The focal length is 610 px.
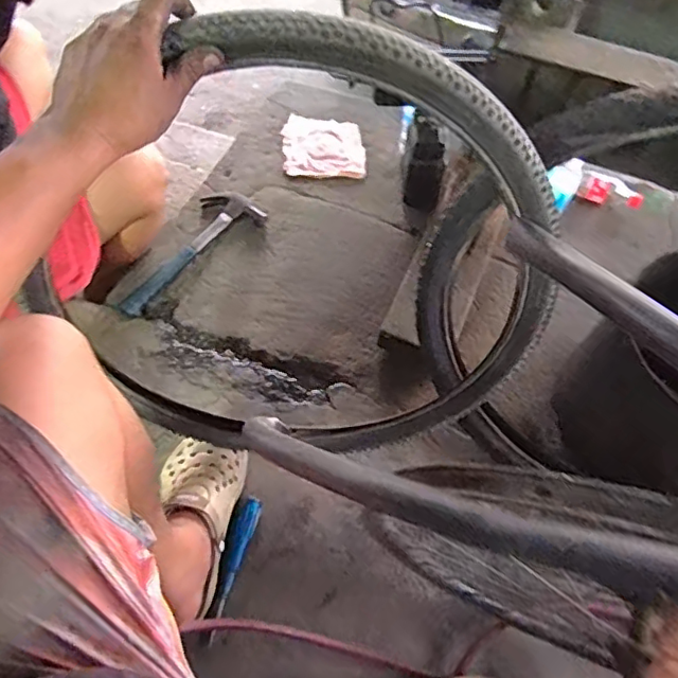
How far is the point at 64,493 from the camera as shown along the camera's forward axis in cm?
49.1

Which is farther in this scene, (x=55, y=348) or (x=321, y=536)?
(x=321, y=536)

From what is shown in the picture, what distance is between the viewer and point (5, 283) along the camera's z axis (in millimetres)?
430

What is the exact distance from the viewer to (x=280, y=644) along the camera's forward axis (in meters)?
0.873

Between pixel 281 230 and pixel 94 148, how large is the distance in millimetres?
757

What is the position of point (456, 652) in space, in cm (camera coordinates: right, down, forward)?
(16.1, 43.2, 88.1)

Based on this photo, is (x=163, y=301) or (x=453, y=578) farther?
(x=163, y=301)

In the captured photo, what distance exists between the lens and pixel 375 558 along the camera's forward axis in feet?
3.052

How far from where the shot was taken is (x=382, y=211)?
4.068ft

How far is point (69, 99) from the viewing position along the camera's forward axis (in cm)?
46.3

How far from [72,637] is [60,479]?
117 mm

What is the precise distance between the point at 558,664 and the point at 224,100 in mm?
2448

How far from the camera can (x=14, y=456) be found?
1.582ft

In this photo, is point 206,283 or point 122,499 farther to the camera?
point 206,283

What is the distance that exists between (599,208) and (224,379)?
0.845 meters

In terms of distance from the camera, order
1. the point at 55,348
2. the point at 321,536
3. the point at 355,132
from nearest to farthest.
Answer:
1. the point at 55,348
2. the point at 321,536
3. the point at 355,132

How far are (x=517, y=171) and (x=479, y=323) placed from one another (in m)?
0.584

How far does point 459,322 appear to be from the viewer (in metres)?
1.066

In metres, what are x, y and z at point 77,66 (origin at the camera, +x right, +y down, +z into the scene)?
(-0.210, -0.219, 0.466)

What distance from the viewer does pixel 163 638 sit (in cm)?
51.5

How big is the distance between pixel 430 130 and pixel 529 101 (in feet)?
1.414

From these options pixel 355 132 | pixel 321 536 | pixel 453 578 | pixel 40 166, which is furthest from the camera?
pixel 355 132

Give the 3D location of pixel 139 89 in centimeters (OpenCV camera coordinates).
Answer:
(-15.9, -19.8, 46.3)
